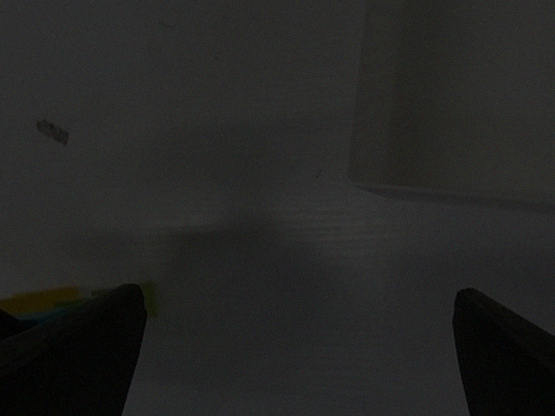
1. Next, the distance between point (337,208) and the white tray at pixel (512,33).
6 in
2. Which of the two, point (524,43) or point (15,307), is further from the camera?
Point (15,307)
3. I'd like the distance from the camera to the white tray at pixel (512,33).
12 in
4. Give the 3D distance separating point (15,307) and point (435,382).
10 in
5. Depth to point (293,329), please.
14 in
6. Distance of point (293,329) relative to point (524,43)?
9 in
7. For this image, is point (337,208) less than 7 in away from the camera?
No
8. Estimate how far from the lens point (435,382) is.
13 in
